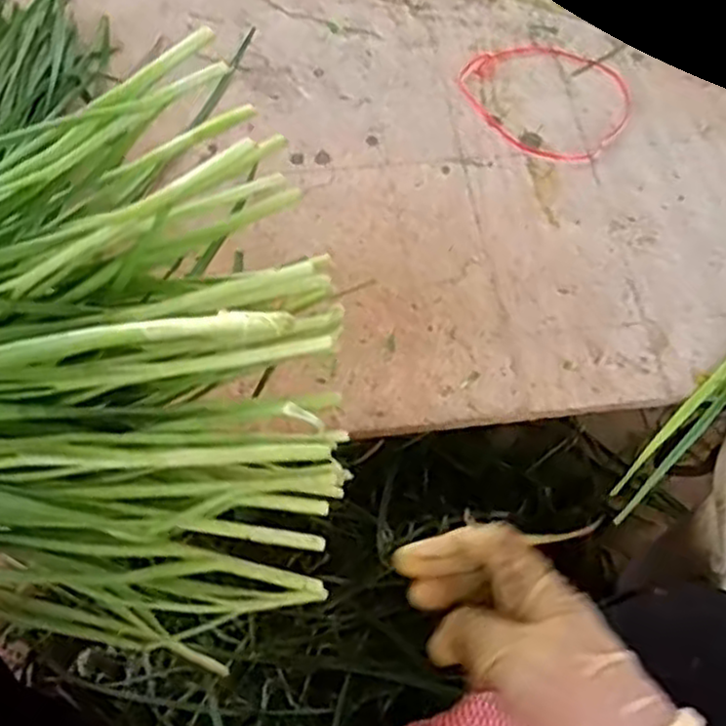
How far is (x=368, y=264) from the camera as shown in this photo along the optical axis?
51.6cm

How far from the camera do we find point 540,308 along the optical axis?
0.502m

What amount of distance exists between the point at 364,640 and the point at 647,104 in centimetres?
48.9

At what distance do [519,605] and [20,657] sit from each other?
564mm

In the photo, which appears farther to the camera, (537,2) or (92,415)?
(537,2)

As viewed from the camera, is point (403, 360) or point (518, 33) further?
point (518, 33)

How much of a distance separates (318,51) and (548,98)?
186mm

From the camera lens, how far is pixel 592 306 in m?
0.505

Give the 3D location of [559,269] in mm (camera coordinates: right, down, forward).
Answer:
(134, -64, 518)

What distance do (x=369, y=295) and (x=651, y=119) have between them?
0.266 metres

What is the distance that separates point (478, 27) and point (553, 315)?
0.277 m

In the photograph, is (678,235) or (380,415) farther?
(678,235)

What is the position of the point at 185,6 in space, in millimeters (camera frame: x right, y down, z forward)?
(-147, -297, 632)

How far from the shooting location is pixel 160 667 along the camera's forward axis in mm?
675

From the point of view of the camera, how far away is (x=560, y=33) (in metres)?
0.622

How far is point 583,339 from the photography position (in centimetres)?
49.4

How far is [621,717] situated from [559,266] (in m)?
0.312

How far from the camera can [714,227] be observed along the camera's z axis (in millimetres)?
535

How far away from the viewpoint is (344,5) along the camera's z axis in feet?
2.083

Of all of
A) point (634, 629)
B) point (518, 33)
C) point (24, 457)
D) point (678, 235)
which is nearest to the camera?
point (24, 457)

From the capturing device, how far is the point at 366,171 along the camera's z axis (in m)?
0.553

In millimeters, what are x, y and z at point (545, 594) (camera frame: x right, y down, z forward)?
(77, 98, 321)

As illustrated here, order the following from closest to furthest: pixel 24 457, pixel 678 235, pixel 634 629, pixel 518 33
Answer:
pixel 24 457, pixel 634 629, pixel 678 235, pixel 518 33
